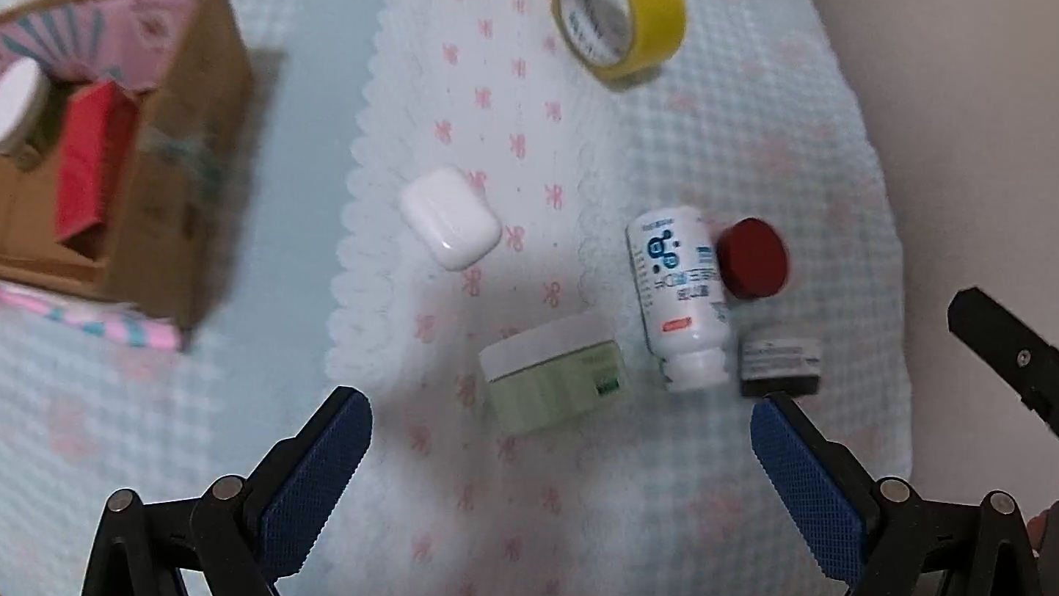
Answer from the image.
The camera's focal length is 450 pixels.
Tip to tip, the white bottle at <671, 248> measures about 10.5 cm.
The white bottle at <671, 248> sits 24.8 cm from the camera.
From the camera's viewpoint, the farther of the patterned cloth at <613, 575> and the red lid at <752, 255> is the red lid.
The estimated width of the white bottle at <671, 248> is 4.7 cm.
